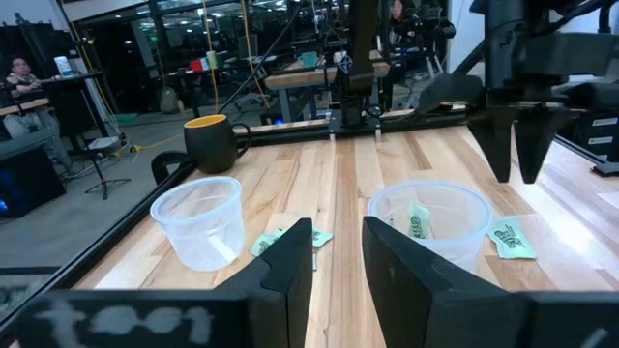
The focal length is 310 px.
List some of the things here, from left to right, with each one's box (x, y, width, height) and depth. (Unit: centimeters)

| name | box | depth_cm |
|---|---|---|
| wooden workbench | [0, 99, 49, 17] | 330.3 |
| wooden workbench | [76, 127, 543, 221] | 37.4 |
| tripod | [80, 133, 51, 67] | 316.4 |
| clear plastic container | [151, 177, 95, 95] | 33.0 |
| black mug | [184, 115, 67, 59] | 61.5 |
| wooden workbench | [265, 50, 125, 40] | 187.8 |
| clear plastic container | [368, 181, 125, 92] | 30.2 |
| green packet | [487, 217, 50, 42] | 35.1 |

